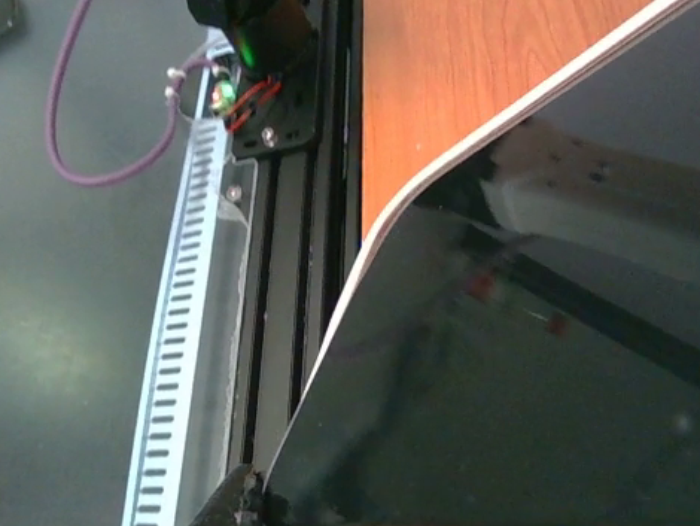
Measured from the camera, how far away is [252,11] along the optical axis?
417mm

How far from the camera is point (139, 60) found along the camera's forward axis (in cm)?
56.5

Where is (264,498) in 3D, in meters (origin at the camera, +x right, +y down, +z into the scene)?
(-0.012, 0.033, 0.080)

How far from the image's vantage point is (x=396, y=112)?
42.9 cm

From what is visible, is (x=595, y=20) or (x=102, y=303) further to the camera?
(x=102, y=303)

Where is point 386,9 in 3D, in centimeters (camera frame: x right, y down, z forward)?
(2.9, -20.4, 48.2)

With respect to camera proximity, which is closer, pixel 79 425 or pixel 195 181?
pixel 79 425

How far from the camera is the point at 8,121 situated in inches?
23.63

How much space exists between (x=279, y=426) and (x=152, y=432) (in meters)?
0.091

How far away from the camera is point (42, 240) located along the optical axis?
0.496 metres

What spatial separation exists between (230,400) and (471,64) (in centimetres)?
28.6

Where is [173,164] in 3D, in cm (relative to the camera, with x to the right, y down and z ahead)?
(-14.7, -8.1, 48.1)

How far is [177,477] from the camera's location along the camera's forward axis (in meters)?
0.351

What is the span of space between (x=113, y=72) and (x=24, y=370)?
30.5 cm

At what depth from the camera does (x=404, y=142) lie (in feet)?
1.362

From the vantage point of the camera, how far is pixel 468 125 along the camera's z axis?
15.85 inches

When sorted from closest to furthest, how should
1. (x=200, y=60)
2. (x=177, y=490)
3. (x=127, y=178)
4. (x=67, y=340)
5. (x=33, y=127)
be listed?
(x=177, y=490) < (x=67, y=340) < (x=127, y=178) < (x=200, y=60) < (x=33, y=127)

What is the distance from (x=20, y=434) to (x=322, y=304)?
247mm

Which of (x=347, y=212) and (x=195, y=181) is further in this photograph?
(x=195, y=181)

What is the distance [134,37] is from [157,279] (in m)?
0.295

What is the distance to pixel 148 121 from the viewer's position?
518mm

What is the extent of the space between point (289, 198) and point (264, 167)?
0.041 m

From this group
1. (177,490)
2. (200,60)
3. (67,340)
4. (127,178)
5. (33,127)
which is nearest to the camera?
(177,490)
